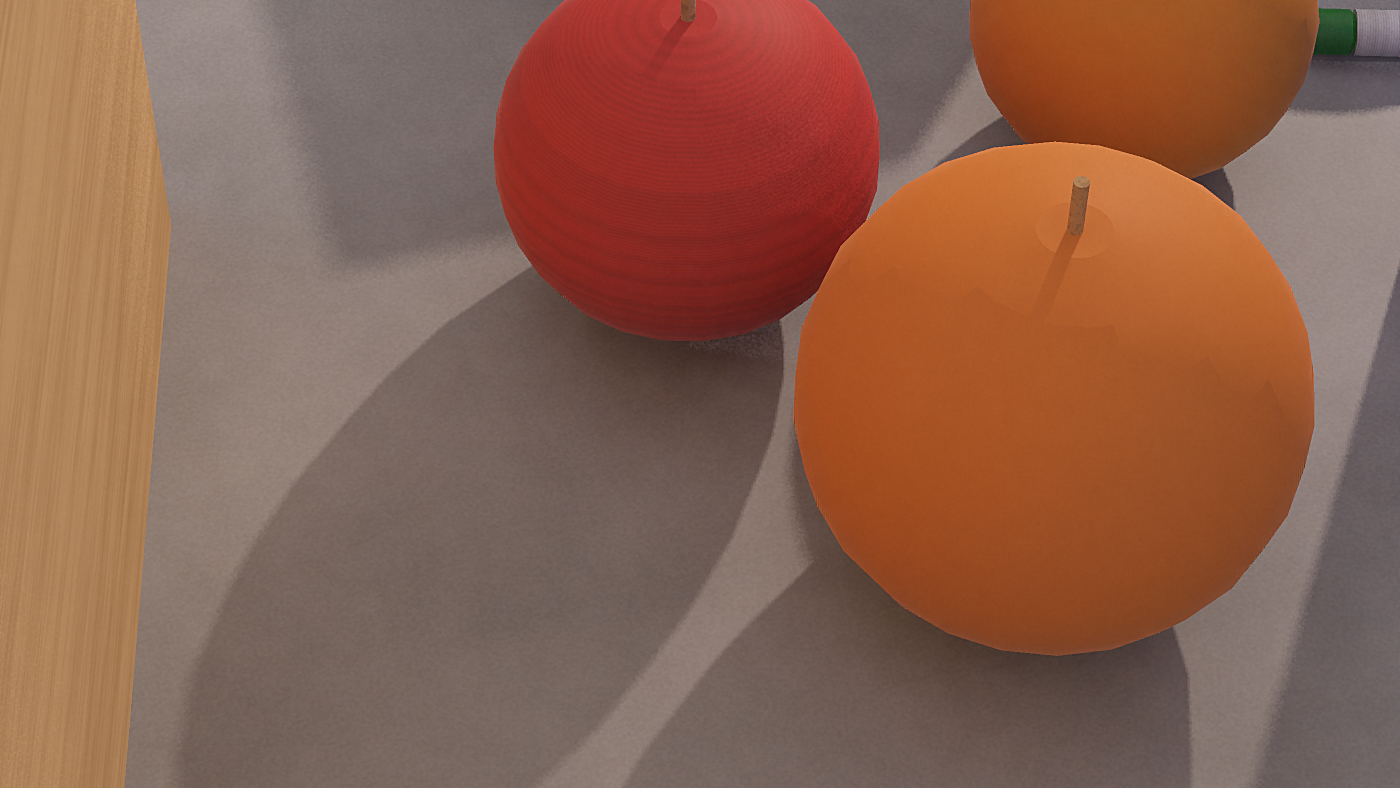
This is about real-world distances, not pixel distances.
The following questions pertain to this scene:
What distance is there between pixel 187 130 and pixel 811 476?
0.17m

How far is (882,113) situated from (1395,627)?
0.15 m

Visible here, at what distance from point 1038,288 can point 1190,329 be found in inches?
0.93

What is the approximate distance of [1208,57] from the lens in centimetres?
56.3

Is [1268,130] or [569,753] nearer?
[569,753]

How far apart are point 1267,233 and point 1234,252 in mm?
103

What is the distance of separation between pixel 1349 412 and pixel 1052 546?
10.6 cm

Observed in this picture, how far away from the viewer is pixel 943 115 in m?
0.62

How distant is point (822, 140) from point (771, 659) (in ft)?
0.29

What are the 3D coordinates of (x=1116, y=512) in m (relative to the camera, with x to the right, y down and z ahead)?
(0.062, 0.018, 0.480)

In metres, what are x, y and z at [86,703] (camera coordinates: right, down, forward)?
(-0.090, 0.046, 0.475)

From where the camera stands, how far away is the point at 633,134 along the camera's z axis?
53.2 cm

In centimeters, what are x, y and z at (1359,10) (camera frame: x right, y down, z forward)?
(12.8, -7.4, 62.4)

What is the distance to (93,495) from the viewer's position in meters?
0.49

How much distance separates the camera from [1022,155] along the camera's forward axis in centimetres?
50.6

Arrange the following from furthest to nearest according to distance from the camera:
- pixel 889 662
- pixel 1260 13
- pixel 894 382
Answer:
pixel 1260 13 → pixel 889 662 → pixel 894 382

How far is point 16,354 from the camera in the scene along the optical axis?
424 mm

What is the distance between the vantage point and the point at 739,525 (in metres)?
0.55

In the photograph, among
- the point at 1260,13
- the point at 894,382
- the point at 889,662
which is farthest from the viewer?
the point at 1260,13

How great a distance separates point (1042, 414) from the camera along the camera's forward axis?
477 millimetres

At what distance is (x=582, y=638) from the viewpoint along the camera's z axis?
532mm

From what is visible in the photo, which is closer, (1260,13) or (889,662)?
(889,662)
